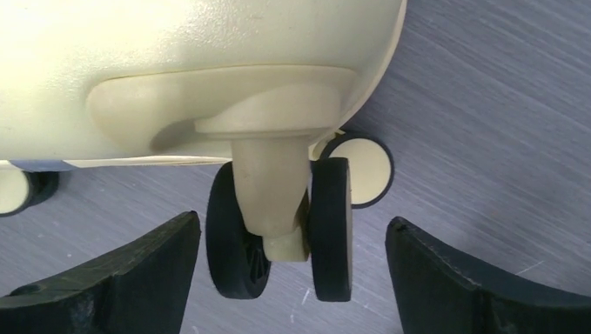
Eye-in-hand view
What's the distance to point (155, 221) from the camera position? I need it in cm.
The camera is 34.5cm from point (155, 221).

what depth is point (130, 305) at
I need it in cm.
Roughly 8.6cm from the viewpoint.

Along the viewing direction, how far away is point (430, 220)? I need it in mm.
The depth is 309mm.

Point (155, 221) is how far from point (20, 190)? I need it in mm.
Roughly 107mm.

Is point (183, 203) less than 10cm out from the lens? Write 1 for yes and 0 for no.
0

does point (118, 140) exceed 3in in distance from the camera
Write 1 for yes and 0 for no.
1

